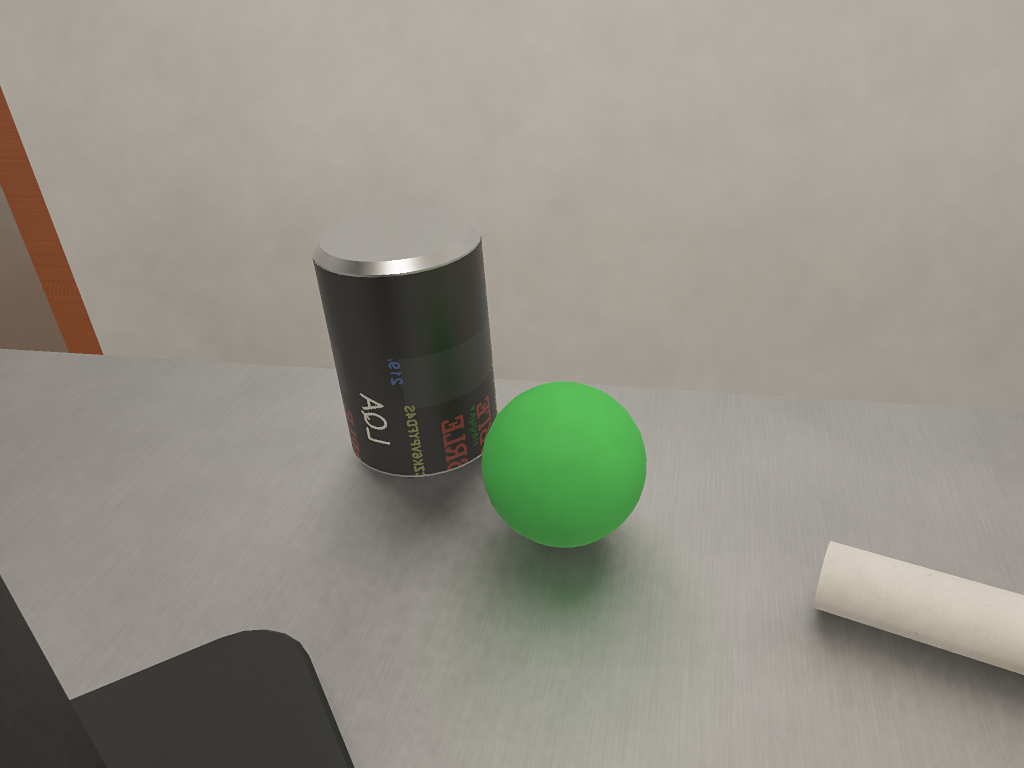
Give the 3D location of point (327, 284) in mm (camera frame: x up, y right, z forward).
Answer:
(42, -77, 332)

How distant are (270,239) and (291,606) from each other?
1.245 feet

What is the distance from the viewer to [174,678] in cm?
27.3

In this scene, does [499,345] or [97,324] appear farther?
[97,324]

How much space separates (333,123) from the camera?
557 millimetres

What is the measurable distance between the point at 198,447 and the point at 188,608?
11.6 cm

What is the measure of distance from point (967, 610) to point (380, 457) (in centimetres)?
24.0

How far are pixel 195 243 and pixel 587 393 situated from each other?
1.469 feet

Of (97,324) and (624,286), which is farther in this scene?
(97,324)

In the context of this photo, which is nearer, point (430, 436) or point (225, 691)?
point (225, 691)

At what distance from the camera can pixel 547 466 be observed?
0.953ft

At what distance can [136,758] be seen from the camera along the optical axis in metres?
0.248

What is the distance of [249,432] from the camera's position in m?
0.419

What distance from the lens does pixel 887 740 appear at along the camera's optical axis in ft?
0.809

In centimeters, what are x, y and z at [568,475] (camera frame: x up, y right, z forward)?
(-3.3, 2.1, 29.0)

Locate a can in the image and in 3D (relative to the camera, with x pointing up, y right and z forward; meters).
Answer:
(409, 337), at (0.019, -0.043, 0.332)

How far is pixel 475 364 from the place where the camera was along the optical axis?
1.172 feet

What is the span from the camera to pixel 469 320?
34.5cm
